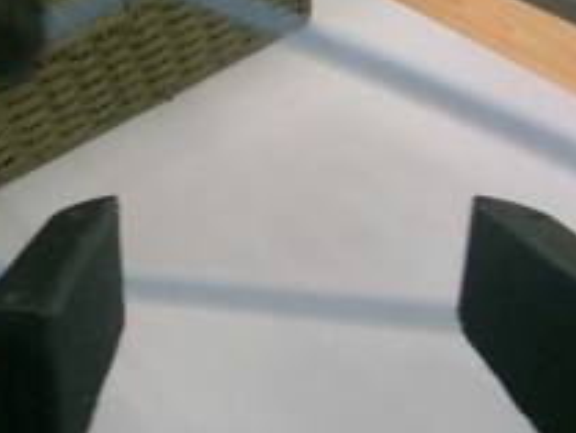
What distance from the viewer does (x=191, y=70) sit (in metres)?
0.419

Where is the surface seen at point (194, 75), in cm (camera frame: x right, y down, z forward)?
(-6.7, -10.0, 42.2)

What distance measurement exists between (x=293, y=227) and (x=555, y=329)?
0.267 metres

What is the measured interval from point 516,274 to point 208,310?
0.240 meters

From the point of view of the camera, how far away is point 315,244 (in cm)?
34.1

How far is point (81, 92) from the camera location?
37.2 cm

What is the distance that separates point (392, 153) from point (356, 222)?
61 mm

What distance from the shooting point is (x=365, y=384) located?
0.290m

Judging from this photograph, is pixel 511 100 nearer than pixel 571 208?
No

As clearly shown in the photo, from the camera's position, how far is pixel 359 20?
474mm

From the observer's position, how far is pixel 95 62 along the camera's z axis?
1.206 ft

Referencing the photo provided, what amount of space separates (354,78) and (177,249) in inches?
7.24

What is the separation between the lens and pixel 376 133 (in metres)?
0.396

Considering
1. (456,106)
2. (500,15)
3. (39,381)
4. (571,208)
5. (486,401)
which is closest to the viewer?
(39,381)

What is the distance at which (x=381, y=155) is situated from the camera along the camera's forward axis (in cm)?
38.3

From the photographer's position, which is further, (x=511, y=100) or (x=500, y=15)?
(x=500, y=15)

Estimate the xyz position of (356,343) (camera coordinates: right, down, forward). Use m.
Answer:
(0.034, 0.063, 0.303)

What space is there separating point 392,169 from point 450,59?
12.0 cm

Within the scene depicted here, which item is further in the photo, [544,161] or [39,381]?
[544,161]

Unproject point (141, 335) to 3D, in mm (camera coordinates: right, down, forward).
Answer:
(-76, 62, 306)

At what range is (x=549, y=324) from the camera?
0.279ft

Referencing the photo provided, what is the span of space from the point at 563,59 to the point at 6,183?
40.8 centimetres

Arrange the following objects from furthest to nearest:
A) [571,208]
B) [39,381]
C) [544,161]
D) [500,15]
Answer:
[500,15]
[544,161]
[571,208]
[39,381]
